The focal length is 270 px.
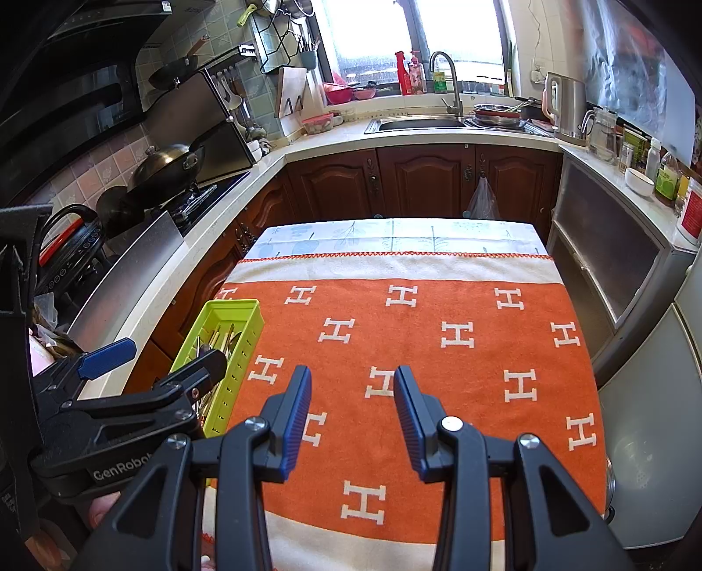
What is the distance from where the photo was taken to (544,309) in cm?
33.9

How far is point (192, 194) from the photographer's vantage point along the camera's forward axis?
727 mm

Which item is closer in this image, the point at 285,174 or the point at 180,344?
the point at 180,344

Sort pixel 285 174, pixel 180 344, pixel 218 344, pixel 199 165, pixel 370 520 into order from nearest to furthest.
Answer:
1. pixel 370 520
2. pixel 218 344
3. pixel 180 344
4. pixel 199 165
5. pixel 285 174

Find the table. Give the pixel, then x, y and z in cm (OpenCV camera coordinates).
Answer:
(395, 233), at (9.0, -14.5, 54.2)

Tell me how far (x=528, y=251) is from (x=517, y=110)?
2.872 ft

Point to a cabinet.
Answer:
(614,255)

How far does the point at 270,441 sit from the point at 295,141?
1252 mm

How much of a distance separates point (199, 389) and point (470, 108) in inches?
60.19

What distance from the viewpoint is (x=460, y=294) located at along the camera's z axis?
0.393 m

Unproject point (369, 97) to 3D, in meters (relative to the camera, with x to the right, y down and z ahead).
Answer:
(0.093, -1.084, 1.115)

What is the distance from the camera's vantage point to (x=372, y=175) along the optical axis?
0.918 meters

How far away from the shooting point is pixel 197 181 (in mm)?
941

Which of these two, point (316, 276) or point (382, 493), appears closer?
point (382, 493)

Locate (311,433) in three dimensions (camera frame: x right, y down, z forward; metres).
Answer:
(-0.048, 0.156, 0.292)

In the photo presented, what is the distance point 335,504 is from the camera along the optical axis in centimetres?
22.8

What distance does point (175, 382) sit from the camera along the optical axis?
0.323 ft

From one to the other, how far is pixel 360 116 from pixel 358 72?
0.310m

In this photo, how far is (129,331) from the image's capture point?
34.5 cm
